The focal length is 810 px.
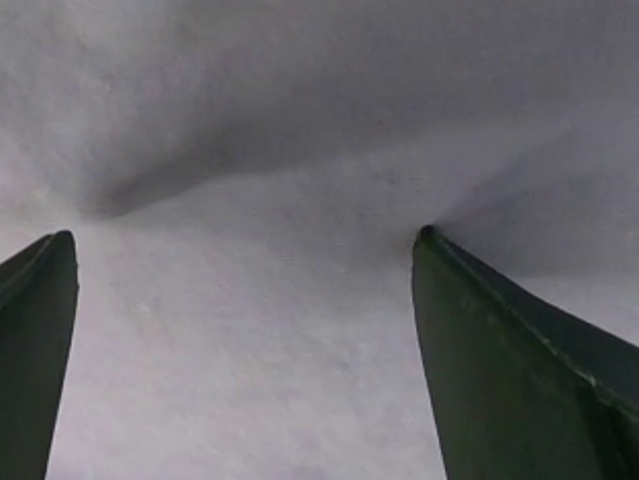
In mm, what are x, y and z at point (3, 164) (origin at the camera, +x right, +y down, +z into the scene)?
(-65, -15, 159)

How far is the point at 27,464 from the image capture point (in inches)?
4.66

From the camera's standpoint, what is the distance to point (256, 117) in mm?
140

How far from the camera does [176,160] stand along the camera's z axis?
150 mm

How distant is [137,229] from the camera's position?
0.164m

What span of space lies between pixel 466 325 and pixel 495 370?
13 mm

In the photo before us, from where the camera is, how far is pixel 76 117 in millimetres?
148

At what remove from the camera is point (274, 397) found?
0.627 feet

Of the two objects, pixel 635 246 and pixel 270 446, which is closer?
pixel 635 246

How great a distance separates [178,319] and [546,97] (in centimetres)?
9.4

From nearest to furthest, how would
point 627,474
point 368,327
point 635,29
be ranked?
point 627,474 → point 635,29 → point 368,327

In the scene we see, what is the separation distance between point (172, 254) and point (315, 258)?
31mm

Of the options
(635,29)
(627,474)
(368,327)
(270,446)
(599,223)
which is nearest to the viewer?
(627,474)

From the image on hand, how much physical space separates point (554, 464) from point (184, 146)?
8.8cm

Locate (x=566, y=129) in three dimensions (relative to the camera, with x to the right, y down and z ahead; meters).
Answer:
(0.039, -0.018, 0.130)

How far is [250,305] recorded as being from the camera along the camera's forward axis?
0.565 ft

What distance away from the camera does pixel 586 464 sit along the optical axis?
0.258 ft

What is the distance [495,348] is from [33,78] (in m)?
0.095

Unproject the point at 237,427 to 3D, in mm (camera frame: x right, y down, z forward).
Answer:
(-21, 46, 202)

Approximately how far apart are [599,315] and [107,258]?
99 mm

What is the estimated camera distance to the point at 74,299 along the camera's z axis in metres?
0.146

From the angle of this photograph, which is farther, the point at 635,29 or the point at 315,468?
the point at 315,468

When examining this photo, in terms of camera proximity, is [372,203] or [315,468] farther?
[315,468]
